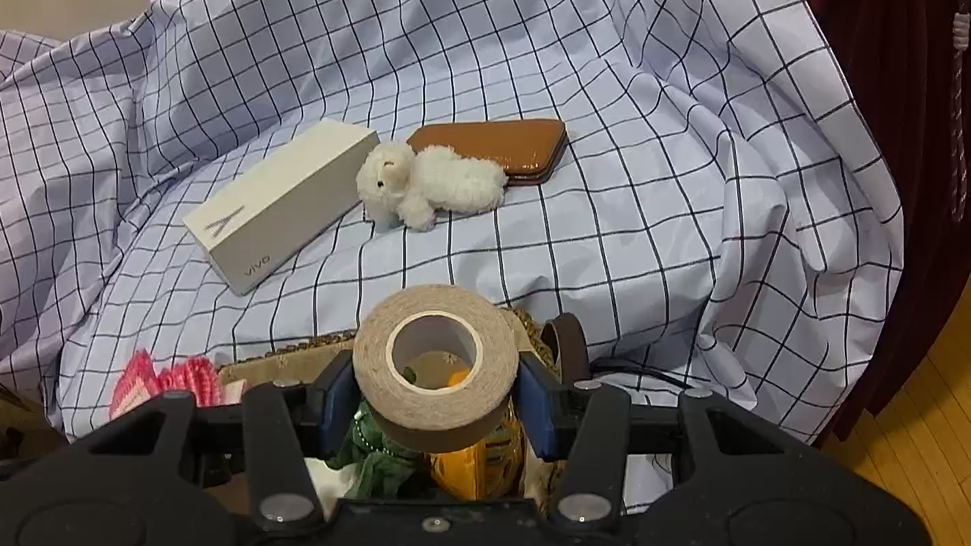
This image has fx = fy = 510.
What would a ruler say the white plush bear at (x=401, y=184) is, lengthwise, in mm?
110 millimetres
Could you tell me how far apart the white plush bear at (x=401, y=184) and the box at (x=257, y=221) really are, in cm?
12.3 centimetres
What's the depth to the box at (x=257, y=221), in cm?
39.3 centimetres
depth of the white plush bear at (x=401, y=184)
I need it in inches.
14.6 inches
